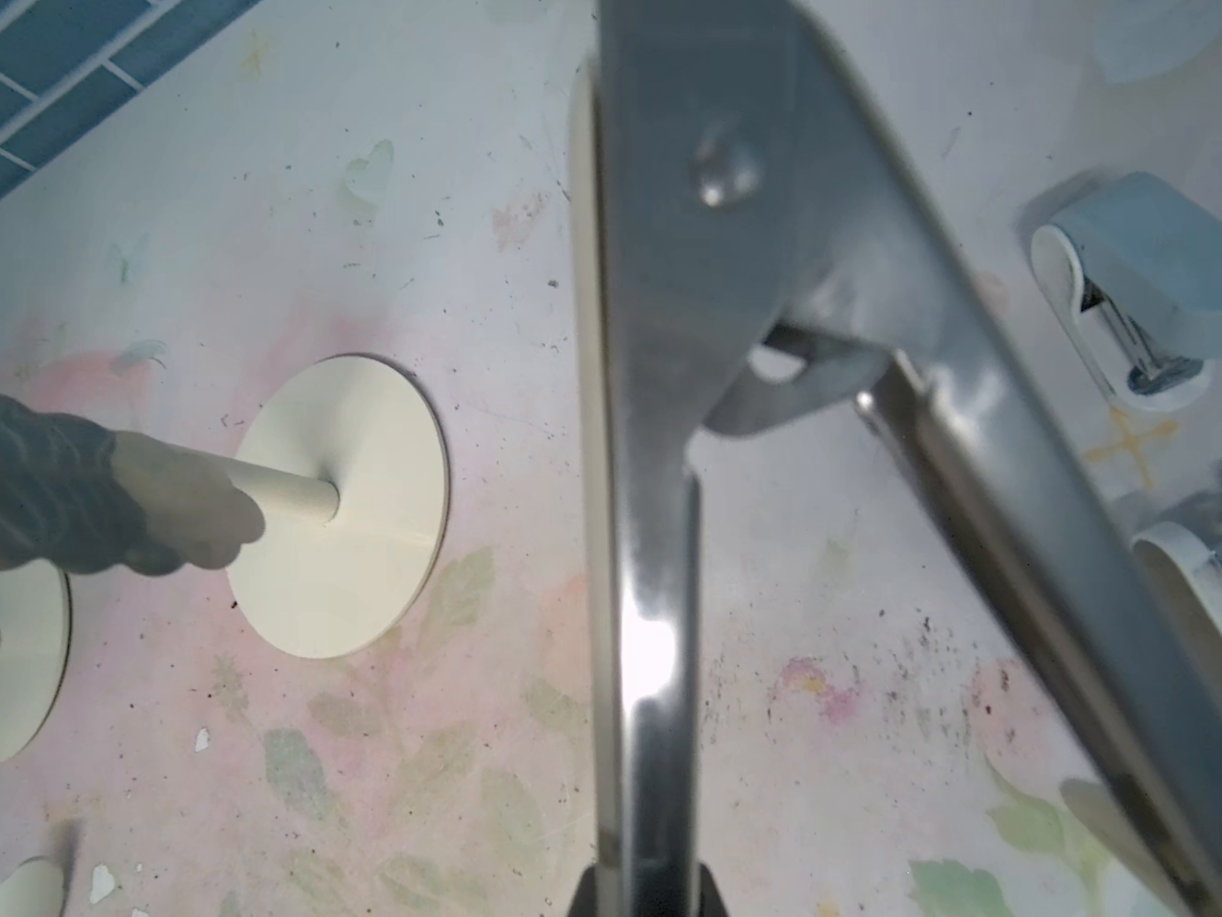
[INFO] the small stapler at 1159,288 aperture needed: 6.0 cm
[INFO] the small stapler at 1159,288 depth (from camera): 16.4 cm
